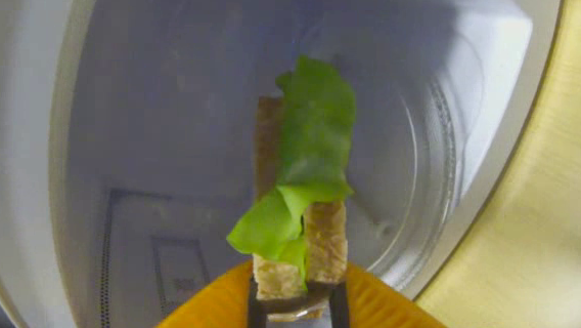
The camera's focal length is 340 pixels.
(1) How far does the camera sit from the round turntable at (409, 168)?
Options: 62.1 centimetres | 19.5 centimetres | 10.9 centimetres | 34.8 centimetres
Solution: 19.5 centimetres
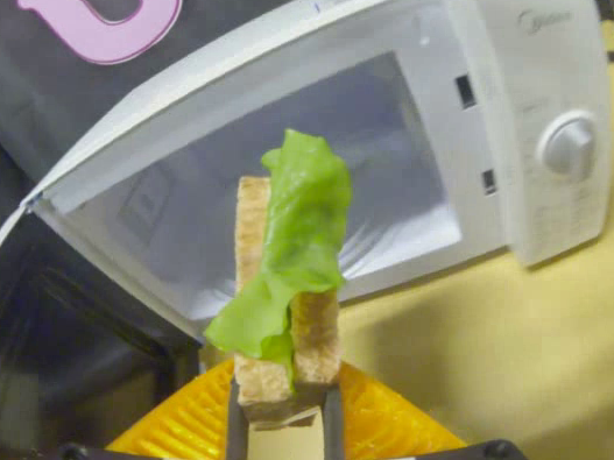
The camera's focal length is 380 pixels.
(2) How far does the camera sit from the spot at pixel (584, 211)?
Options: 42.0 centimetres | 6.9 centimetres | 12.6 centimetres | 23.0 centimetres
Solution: 23.0 centimetres
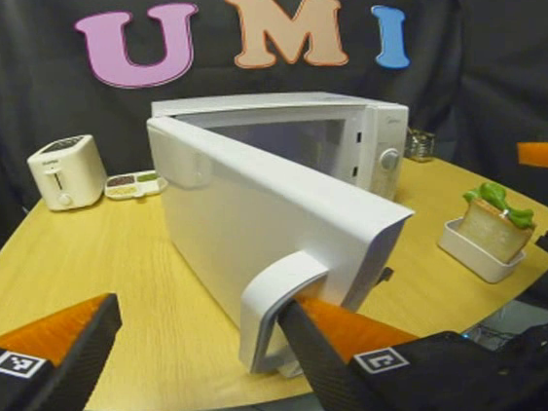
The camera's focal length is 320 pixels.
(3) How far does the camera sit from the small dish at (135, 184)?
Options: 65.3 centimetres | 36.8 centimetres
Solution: 65.3 centimetres
